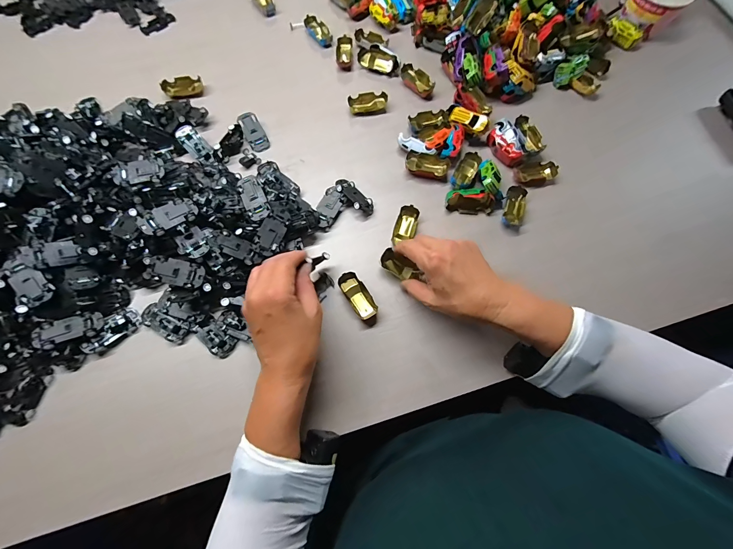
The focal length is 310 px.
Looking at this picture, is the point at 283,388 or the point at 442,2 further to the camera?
the point at 442,2

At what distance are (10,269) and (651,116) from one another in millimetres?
959

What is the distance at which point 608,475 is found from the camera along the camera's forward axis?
198 mm

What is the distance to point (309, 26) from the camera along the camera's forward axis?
22.50 inches

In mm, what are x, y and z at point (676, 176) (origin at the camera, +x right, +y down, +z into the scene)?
(547, -173, 549)

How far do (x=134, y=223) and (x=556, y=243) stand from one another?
556mm

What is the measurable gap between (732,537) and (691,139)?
61.9 cm

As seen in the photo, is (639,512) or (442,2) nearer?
(639,512)

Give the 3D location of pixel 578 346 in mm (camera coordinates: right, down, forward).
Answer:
(213, 72, 311)

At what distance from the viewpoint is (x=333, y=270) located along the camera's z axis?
424mm

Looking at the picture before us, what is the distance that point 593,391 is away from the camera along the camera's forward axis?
1.097 ft

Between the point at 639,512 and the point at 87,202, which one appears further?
the point at 87,202

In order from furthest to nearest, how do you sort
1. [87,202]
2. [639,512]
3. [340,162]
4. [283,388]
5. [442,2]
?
1. [442,2]
2. [340,162]
3. [87,202]
4. [283,388]
5. [639,512]

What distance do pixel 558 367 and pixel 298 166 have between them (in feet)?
1.424

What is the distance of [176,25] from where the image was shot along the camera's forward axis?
57.8 cm

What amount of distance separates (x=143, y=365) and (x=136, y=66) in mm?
512

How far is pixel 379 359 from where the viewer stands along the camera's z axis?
0.389 metres

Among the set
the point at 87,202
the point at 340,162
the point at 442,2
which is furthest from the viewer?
the point at 442,2

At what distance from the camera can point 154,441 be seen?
0.475 metres

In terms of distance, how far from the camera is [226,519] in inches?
10.69

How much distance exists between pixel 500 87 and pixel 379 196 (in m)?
0.282

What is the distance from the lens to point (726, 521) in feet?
0.555

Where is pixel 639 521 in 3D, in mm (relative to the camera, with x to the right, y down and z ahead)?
(152, 138, 173)
